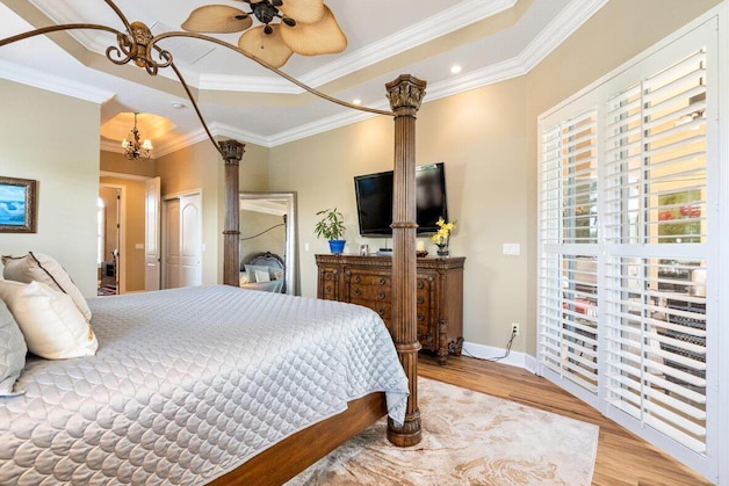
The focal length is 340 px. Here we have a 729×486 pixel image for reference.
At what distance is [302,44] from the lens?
250 centimetres

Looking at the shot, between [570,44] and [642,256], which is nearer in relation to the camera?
[642,256]

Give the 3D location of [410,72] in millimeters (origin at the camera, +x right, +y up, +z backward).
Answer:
(452, 1682, -3340)

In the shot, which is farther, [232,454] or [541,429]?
[541,429]

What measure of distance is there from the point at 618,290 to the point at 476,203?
153cm

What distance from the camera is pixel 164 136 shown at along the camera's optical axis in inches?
224

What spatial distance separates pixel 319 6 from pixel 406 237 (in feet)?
5.02

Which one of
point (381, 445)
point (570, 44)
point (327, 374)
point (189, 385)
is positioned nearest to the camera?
point (189, 385)

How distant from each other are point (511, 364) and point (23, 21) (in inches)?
196

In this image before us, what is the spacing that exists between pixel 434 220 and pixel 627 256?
1.76m

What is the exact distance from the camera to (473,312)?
344 centimetres

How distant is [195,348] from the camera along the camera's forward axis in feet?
4.06

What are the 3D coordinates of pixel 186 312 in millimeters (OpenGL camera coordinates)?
(-944, -368, -1804)

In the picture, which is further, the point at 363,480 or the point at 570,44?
the point at 570,44

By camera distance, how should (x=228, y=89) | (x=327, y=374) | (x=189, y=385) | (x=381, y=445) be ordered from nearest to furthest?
(x=189, y=385)
(x=327, y=374)
(x=381, y=445)
(x=228, y=89)

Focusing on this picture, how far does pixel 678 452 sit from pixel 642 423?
199mm

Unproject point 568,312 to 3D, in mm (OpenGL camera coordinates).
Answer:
(1538, -525, -2563)

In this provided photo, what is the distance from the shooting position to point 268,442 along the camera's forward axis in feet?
4.27

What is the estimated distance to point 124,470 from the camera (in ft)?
3.11

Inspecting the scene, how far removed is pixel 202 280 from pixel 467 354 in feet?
13.2

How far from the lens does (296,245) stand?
16.7 ft

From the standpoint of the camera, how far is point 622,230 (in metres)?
2.18

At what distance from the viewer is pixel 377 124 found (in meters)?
4.21
